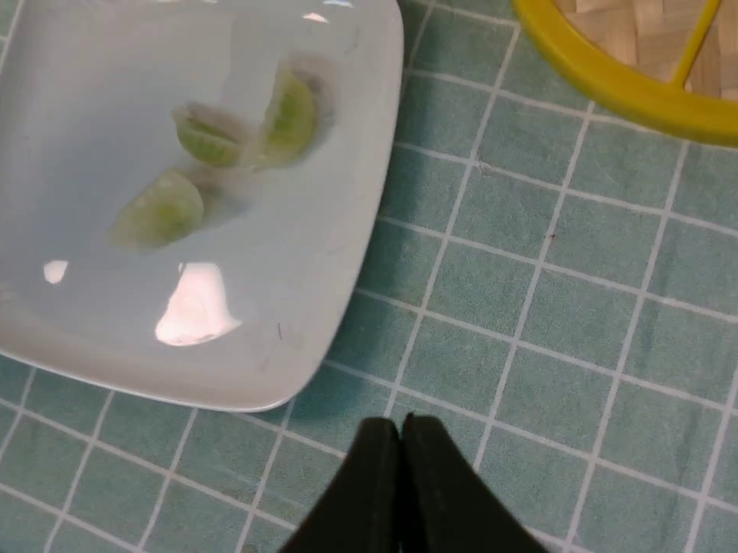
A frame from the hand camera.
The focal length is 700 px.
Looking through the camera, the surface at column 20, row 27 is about 41.1cm away.
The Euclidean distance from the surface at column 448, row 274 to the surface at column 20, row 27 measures 28.9cm.
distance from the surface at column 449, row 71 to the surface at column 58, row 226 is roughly 23.2cm
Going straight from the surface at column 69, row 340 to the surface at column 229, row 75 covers 16.9cm.
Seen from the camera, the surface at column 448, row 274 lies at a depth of 34.5cm.
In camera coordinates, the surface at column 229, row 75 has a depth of 39.3cm.
